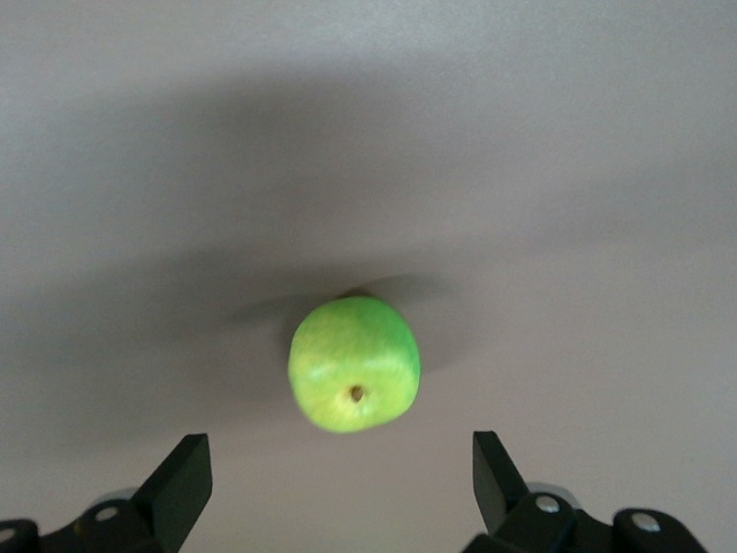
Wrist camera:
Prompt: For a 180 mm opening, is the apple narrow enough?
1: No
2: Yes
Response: 2

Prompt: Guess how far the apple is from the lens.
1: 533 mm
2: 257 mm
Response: 2

